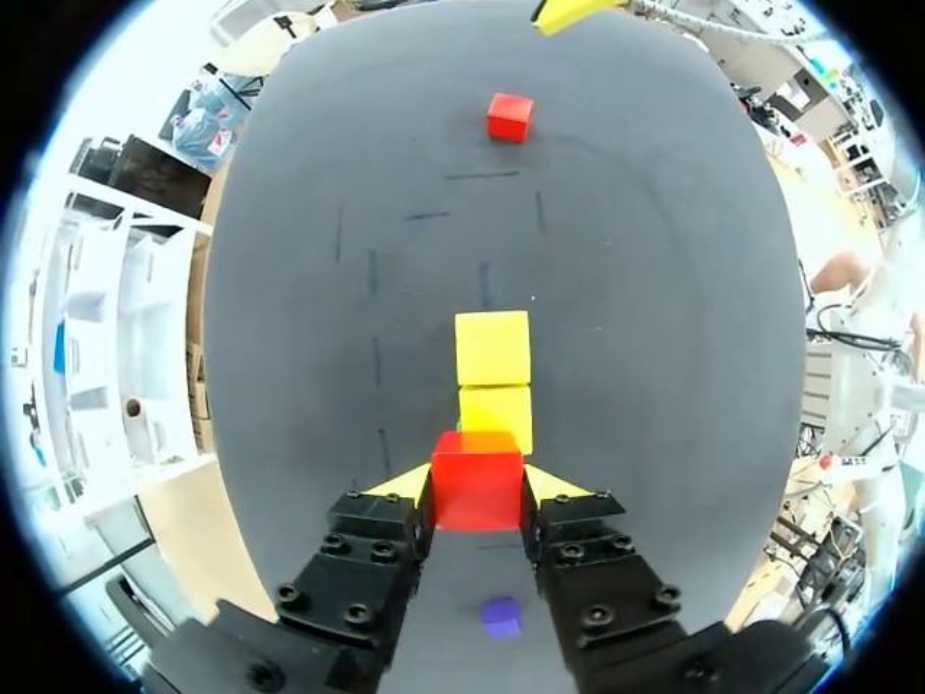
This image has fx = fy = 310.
Sorting by position in the frame with the highest in the image listed first, which of the yellow cube at [493, 340] or the purple cube at [499, 613] comes first?
[A] the yellow cube [B] the purple cube
Answer: A
If you slide a card upward over the picture from the bottom, which of the yellow cube at [493, 340] or the red cube at [509, 112] disappears later?
[A] the yellow cube [B] the red cube
Answer: B
